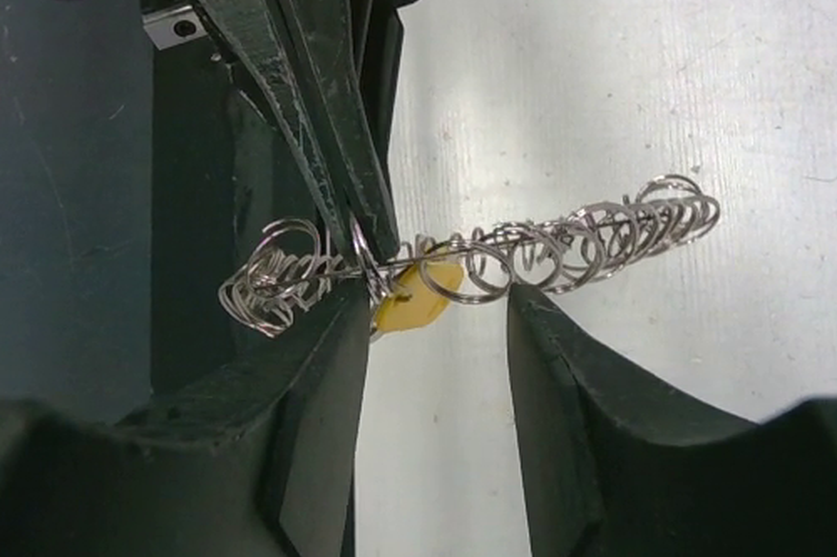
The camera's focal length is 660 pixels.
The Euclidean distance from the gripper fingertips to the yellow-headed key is 26 mm.
